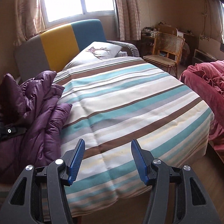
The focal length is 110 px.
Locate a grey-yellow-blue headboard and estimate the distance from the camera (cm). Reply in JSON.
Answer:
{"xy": [60, 41], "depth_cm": 84.8}

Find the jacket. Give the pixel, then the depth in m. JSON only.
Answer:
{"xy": [36, 110], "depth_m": 0.176}

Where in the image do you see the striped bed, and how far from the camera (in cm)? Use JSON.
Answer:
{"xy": [125, 106], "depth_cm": 24.7}

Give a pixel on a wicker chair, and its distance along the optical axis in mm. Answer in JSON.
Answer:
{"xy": [167, 50], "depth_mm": 1050}

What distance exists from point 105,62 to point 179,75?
4.481 ft

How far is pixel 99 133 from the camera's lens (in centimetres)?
19.7

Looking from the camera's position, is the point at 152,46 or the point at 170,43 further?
the point at 152,46

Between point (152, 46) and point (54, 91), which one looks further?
point (152, 46)

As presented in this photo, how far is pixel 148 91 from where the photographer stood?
28.9cm

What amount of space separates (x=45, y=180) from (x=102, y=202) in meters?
0.111

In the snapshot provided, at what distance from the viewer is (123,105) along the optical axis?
25.0 centimetres

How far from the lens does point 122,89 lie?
0.300 meters

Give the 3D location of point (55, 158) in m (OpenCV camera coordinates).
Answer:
(-0.096, 0.079, 0.152)

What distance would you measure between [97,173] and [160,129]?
142 millimetres

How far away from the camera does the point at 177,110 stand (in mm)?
227

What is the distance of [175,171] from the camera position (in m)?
0.067

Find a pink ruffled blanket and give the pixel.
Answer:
(220, 96)

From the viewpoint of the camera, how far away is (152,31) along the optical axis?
1235 millimetres

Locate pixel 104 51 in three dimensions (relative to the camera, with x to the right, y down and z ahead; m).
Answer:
(-0.059, -0.495, 0.772)

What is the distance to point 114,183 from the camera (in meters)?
0.133

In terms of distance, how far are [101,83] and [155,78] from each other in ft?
0.615

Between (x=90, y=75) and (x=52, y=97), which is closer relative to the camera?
(x=52, y=97)

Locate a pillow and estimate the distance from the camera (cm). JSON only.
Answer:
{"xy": [98, 52], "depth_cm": 75.8}
